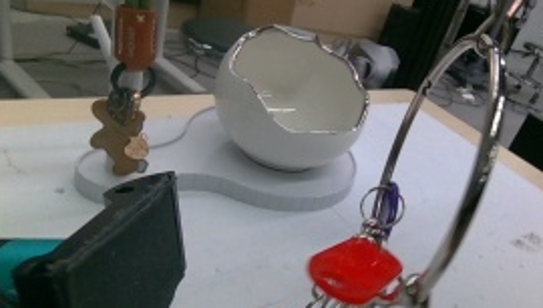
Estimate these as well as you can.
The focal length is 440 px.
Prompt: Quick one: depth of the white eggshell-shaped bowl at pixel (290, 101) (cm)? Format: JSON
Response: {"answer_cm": 44.2}

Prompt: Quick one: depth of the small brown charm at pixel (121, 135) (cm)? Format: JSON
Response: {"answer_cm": 30.8}

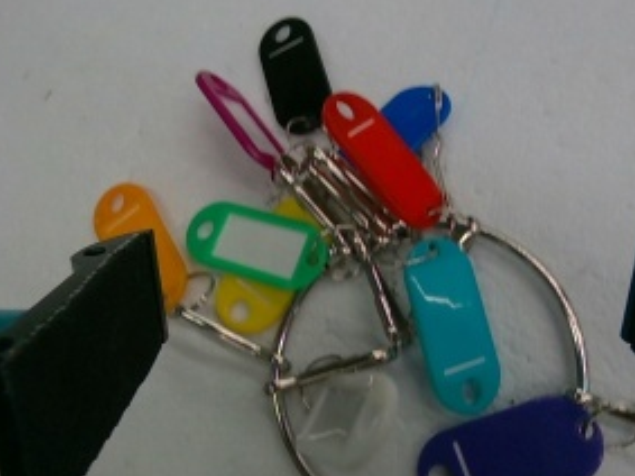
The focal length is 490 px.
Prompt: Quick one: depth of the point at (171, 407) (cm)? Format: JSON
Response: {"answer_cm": 14.4}

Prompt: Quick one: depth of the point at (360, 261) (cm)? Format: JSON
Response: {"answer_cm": 14.4}

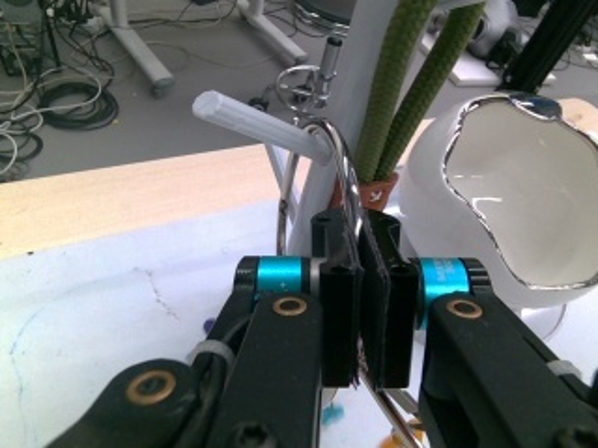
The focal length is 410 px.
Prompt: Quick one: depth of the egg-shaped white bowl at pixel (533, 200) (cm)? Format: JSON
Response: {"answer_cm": 27.6}

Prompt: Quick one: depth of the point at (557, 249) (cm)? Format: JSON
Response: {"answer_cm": 26.1}

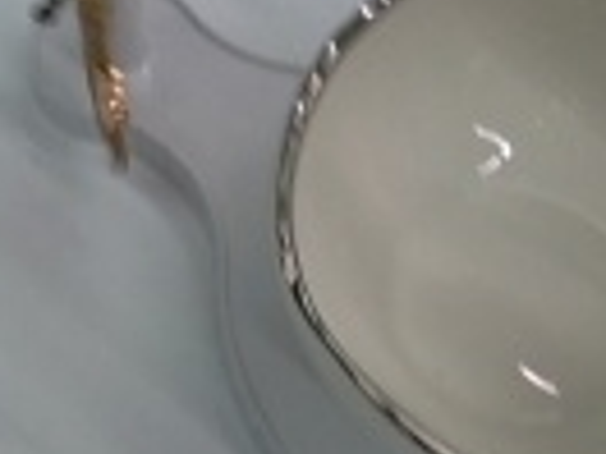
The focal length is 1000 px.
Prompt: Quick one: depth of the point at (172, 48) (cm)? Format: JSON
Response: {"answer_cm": 32.2}

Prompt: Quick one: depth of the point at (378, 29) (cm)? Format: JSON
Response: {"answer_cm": 24.0}

